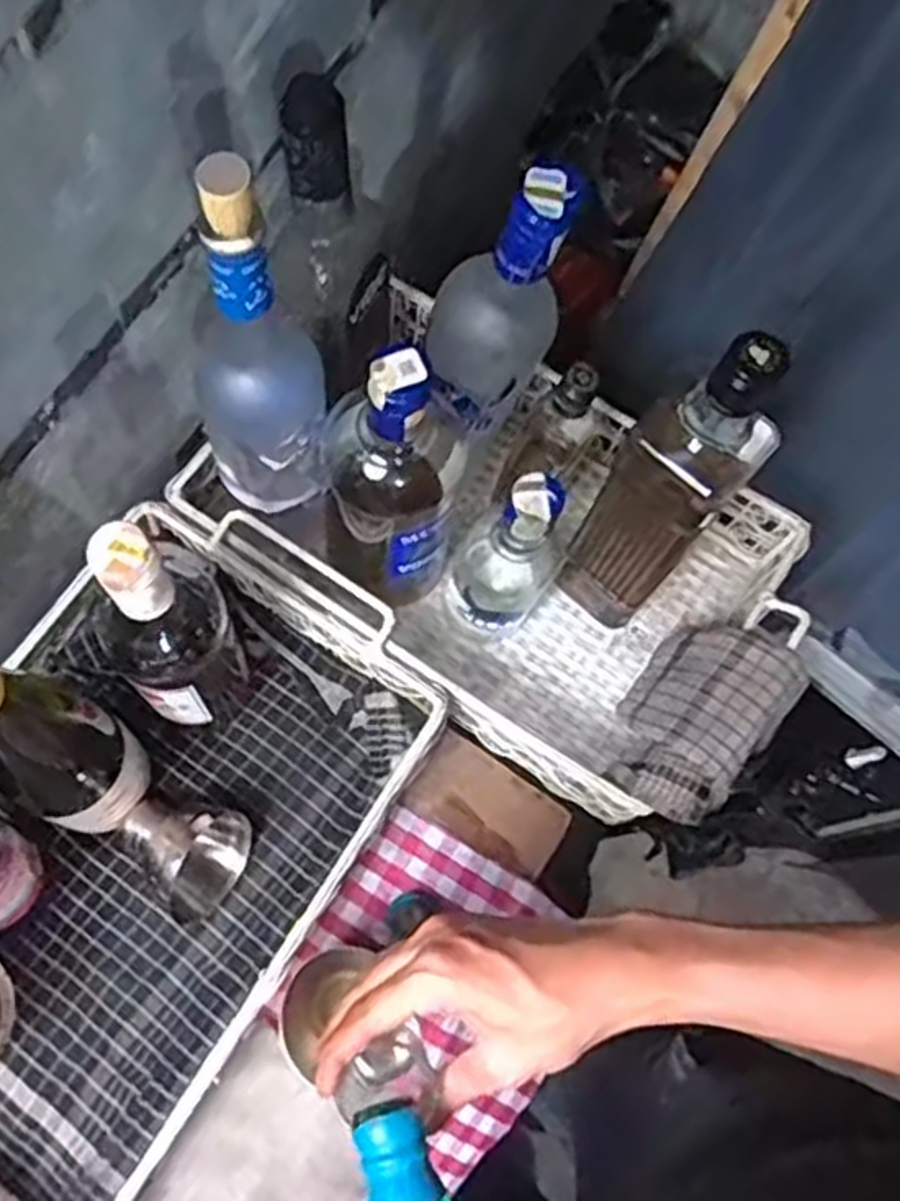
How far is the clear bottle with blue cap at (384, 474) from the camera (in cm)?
58.6
